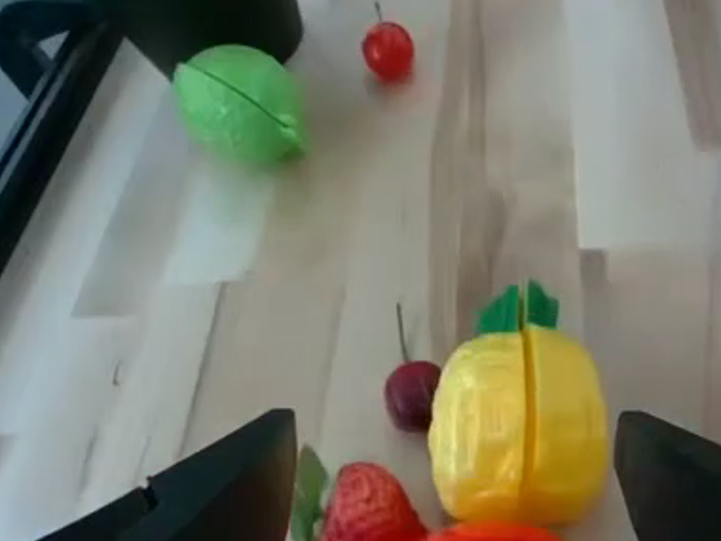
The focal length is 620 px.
If the image were mirrored left-to-right, which side would the yellow fruit at pixel <520, 428> be on relative to the strawberry at pixel <357, 522>, left or right?
Answer:
left
If the strawberry at pixel <357, 522> were nudged slightly rightward in the image, would it get farther sideways from the yellow fruit at pixel <520, 428>?
Answer:
no
Plotting raw top-origin pixel (x, y) centers on a standard y-up chart, which point sits nearer the chart's bottom, the dark cherry at pixel <412, 393> or the strawberry at pixel <357, 522>?
Answer:
the dark cherry
